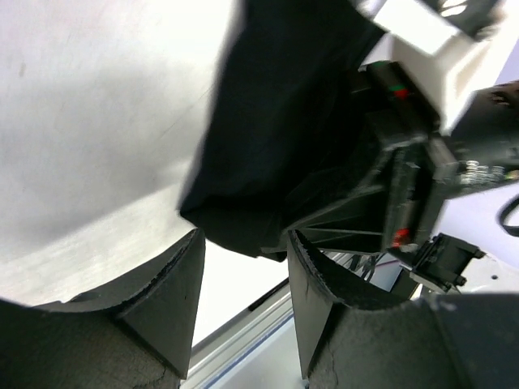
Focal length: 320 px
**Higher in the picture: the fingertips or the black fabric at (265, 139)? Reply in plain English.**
The black fabric at (265, 139) is higher in the picture.

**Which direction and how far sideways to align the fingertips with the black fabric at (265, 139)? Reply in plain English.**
From here, 0.009 meters to the right.

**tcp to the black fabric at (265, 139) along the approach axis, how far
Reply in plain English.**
Approximately 0.067 meters.

